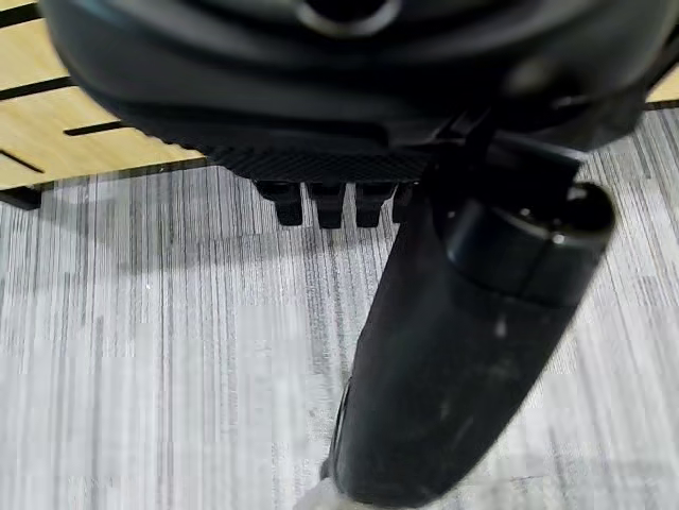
more distant of the surface at column 38, row 90 / the surface at column 366, row 368: surface at column 38, row 90
deeper object, the surface at column 206, row 137 vs the surface at column 276, row 400: surface at column 276, row 400
est. distance the surface at column 268, row 442 to the surface at column 244, row 344 (centimetres): 17.2
depth to the surface at column 244, row 344 (centimetres): 59.1
depth reading for the surface at column 344, row 247 (centimetres): 60.6
dist the surface at column 276, row 400 to the surface at column 344, row 247 (centimetres): 29.9
the surface at column 268, row 442 camera depth (centimetres): 55.5
